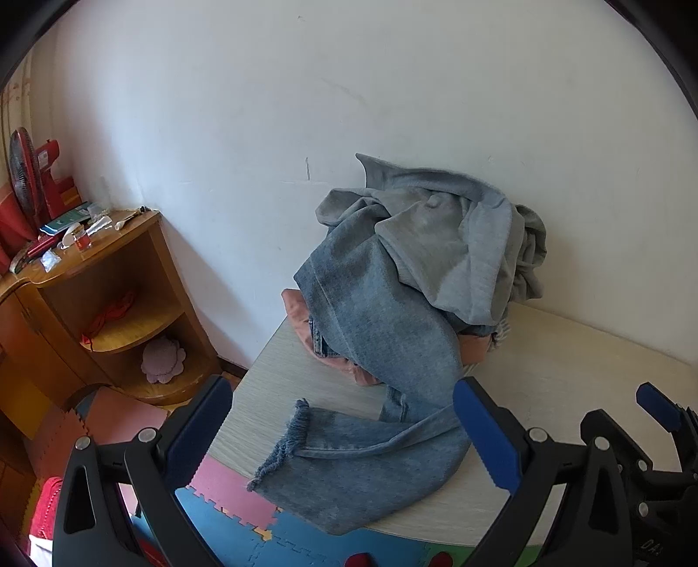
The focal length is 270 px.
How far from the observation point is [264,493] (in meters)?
0.213

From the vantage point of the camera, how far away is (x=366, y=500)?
8.22 inches

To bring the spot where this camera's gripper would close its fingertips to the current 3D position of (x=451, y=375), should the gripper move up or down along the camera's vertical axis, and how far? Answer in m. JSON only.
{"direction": "down", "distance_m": 0.047}

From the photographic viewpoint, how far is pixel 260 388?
0.316 metres

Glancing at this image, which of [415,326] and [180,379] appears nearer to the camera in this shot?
[415,326]

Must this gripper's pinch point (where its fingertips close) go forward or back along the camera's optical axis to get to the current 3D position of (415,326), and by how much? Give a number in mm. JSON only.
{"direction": "forward", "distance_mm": 141}

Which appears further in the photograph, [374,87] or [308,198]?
[308,198]

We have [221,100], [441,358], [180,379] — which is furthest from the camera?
[180,379]

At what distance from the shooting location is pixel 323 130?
374mm

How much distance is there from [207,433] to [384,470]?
0.706 ft

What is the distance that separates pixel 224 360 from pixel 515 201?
3.821ft

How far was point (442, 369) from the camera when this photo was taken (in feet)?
0.848

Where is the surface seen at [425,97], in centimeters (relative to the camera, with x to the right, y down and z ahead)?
(11.4, -28.3, 29.6)

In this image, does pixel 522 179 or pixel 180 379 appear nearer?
pixel 522 179

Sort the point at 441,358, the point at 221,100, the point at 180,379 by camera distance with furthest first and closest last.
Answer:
1. the point at 180,379
2. the point at 221,100
3. the point at 441,358

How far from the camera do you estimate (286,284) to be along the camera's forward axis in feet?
2.077

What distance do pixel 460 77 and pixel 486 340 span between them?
362 millimetres

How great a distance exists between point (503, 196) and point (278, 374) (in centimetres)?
34.5

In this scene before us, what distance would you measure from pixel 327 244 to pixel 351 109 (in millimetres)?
230

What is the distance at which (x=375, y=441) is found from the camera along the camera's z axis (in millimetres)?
248

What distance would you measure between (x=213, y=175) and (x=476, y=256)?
52.4 cm

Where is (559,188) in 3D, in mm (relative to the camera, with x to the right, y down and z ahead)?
(335, -168, 295)

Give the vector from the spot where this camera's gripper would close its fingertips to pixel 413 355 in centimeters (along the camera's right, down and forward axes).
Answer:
(7.2, 2.7, 14.0)

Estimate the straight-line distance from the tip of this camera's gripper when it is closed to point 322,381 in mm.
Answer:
206

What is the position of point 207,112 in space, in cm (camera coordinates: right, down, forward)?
(-27.2, -36.3, 39.0)

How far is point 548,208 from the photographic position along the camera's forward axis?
323mm

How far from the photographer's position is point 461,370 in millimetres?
260
